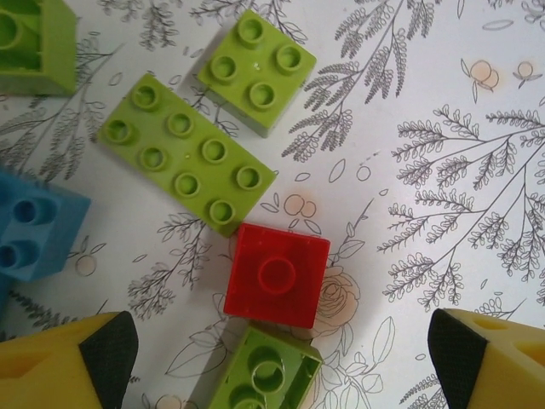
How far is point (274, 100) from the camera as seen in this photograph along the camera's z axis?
0.373 ft

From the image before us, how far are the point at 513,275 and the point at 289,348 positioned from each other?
10.4 centimetres

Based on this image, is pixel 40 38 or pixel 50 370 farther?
pixel 40 38

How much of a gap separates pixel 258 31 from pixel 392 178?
0.258ft

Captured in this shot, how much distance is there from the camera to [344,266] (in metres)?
0.139

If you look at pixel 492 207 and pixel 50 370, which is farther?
pixel 492 207

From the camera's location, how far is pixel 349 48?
0.457 ft

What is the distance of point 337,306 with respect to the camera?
0.456 feet

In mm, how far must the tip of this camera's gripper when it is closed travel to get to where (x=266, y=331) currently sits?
35

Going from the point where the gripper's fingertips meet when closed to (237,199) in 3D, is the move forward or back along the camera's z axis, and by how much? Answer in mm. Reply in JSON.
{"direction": "forward", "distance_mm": 32}

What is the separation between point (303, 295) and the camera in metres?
0.116

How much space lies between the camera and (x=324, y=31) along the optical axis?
138 millimetres

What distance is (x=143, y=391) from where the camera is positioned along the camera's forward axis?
13.4cm

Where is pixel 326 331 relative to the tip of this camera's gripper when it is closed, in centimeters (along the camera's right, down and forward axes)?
(2.0, 1.8, 4.5)

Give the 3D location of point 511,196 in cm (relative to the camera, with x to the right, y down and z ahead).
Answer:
(10.4, -0.4, 14.4)

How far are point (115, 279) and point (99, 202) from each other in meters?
0.032

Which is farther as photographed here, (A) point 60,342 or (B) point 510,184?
(B) point 510,184

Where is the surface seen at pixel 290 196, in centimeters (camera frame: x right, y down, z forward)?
(0.6, -0.4, 13.8)

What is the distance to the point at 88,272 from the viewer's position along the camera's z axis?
5.21 inches

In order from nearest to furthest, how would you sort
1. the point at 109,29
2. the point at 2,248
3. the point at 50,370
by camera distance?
the point at 50,370 → the point at 2,248 → the point at 109,29

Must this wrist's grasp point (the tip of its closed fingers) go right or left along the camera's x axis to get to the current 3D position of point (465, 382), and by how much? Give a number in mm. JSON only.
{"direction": "right", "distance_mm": 43}

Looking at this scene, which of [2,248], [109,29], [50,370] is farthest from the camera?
[109,29]

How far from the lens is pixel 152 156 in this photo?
12.4cm

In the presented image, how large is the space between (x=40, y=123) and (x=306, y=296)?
0.123m

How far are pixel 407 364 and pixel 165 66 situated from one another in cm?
16.1

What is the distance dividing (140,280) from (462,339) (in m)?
0.114

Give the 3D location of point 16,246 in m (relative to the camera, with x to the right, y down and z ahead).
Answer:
(-0.085, 0.014, 0.108)
